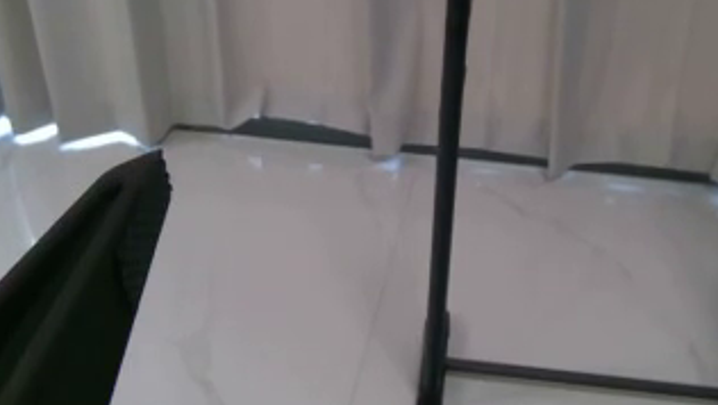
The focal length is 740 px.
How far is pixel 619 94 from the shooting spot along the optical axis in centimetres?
166.3

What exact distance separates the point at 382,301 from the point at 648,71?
836mm

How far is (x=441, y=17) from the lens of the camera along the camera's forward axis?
1639 millimetres

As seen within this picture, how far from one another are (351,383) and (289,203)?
0.543 m

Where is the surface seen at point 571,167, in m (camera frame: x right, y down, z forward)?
(0.502, -0.082, 1.721)

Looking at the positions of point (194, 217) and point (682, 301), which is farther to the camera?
point (194, 217)

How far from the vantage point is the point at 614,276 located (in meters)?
1.377

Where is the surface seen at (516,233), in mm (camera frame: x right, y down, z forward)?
(324, 63, 1497)

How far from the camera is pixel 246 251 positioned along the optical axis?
1.416m

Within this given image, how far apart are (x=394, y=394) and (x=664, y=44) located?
1.013 m

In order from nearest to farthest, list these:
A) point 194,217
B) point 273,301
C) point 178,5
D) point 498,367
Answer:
point 498,367 < point 273,301 < point 194,217 < point 178,5

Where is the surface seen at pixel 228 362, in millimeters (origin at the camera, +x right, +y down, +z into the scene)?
(-198, 246, 1152)

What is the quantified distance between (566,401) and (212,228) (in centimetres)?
75.5

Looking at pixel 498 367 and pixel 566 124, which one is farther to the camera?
pixel 566 124

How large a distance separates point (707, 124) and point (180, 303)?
1207mm

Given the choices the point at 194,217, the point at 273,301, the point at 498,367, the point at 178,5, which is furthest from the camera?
the point at 178,5

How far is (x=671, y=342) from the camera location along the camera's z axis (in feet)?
3.992

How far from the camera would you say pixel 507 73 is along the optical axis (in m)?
1.687

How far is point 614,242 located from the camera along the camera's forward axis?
4.854 ft

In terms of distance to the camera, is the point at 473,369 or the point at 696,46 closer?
the point at 473,369

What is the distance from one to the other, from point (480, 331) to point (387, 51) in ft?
2.352

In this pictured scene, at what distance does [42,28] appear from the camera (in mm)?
1643

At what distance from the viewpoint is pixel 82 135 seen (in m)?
1.781
